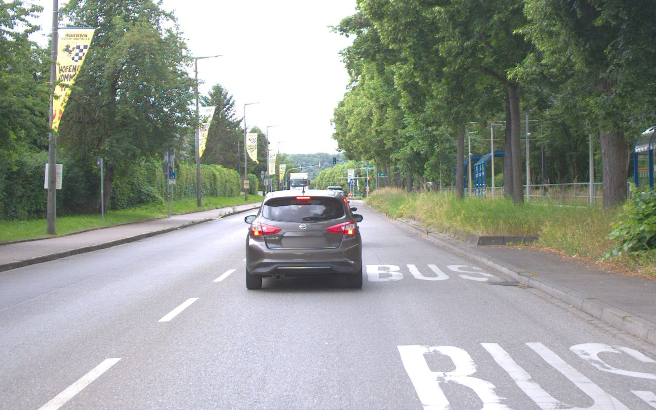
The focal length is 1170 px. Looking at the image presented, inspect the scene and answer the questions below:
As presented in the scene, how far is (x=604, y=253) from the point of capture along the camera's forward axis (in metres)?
22.2

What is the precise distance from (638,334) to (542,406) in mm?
4282

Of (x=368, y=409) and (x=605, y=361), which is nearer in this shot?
(x=368, y=409)

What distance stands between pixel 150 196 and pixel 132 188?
182 cm

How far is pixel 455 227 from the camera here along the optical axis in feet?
121

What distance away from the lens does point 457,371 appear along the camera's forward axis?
980 cm

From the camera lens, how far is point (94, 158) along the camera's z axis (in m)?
57.9

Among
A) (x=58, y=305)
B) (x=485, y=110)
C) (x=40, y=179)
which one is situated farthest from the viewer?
(x=40, y=179)

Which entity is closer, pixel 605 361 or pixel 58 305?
pixel 605 361

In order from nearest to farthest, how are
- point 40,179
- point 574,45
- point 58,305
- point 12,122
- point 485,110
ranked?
1. point 58,305
2. point 574,45
3. point 12,122
4. point 485,110
5. point 40,179

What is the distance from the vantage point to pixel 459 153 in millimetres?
57372

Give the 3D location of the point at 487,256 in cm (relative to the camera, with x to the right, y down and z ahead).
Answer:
(349, 119, 2527)

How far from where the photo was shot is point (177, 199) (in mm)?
73844

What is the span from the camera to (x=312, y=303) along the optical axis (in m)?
15.7

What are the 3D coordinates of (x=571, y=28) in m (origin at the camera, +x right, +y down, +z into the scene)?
(4.32, -3.01, 20.56)

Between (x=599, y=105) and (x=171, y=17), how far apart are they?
35.1 meters

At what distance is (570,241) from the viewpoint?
84.0ft

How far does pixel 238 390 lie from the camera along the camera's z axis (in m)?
8.96

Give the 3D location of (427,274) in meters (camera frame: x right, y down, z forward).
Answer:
(1.79, 1.28, 20.60)

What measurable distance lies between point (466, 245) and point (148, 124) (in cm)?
3110

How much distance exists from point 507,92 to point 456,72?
5.16 metres

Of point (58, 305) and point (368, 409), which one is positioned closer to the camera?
point (368, 409)

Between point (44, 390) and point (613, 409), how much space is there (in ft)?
14.0
